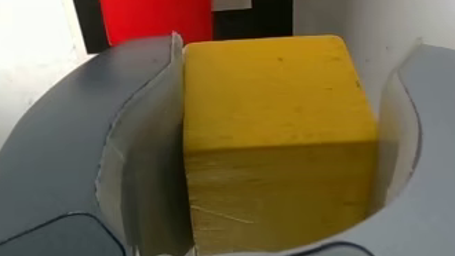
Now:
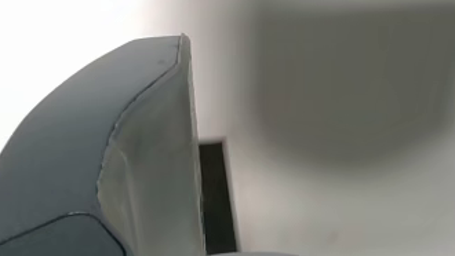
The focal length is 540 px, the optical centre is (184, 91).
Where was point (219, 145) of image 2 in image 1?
out of view
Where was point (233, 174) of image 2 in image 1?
out of view
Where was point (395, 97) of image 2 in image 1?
out of view
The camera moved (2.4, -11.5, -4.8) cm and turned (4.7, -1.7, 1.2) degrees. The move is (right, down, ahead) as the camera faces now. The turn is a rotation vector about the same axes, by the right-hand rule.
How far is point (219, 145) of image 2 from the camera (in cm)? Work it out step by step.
In image 1: out of view, so can't triangulate
Depth by eye ≈ 24.1 cm
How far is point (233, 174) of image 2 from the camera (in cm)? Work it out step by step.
In image 1: out of view, so can't triangulate
Depth by eye ≈ 25.0 cm
